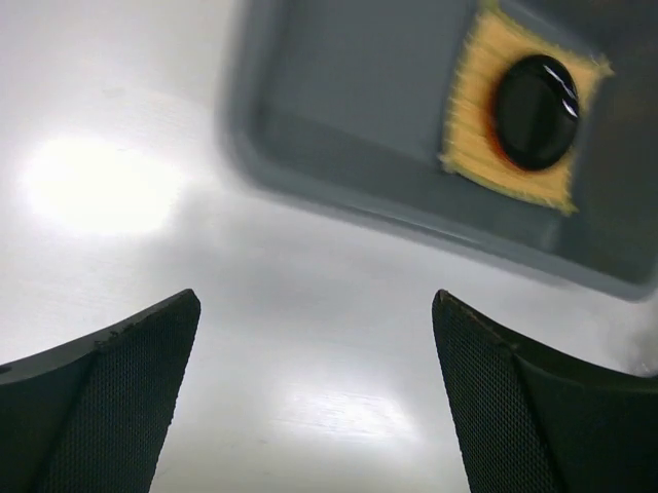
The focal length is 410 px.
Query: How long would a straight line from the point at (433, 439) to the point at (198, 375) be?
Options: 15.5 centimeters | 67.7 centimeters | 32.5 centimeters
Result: 32.5 centimeters
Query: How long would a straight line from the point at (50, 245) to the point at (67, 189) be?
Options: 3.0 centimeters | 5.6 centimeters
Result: 5.6 centimeters
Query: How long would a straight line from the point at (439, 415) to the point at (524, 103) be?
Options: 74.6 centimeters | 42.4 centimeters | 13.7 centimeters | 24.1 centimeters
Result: 42.4 centimeters
